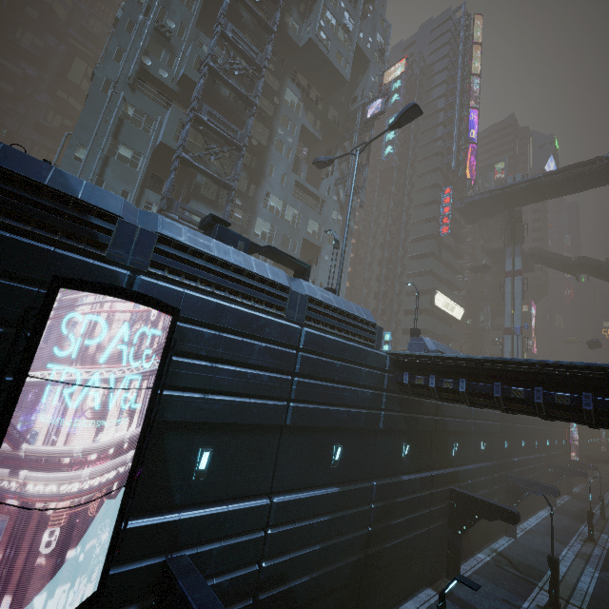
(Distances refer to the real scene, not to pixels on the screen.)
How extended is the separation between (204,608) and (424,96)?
71.0 metres

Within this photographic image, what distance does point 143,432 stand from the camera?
7383mm

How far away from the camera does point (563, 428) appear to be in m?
47.2

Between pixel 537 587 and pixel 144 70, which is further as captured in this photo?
pixel 144 70

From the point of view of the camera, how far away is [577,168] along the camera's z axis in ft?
129

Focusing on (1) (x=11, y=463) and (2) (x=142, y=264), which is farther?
(2) (x=142, y=264)

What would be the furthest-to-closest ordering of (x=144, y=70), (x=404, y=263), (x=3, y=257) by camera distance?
(x=404, y=263), (x=144, y=70), (x=3, y=257)

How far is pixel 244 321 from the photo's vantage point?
9953 millimetres

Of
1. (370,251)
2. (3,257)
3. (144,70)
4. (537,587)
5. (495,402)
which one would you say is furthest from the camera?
(370,251)

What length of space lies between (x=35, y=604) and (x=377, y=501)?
12584mm

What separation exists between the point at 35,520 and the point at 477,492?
86.5ft

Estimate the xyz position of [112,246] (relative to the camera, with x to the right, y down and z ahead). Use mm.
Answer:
(-4942, -1484, 7848)

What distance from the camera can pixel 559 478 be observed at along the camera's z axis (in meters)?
37.5

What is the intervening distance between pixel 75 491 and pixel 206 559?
4.23m

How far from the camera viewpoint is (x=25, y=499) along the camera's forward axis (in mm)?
6395

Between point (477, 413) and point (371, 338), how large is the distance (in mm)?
14295

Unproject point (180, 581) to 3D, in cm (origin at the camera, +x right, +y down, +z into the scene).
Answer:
(-294, 656, 720)

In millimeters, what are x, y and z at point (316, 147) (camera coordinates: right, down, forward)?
(1553, -20434, 39750)

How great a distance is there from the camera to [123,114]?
2095 cm

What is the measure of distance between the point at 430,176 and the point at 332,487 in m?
51.1

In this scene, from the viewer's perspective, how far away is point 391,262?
167 feet

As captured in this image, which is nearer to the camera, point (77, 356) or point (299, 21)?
point (77, 356)

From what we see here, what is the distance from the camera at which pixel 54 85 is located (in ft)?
146
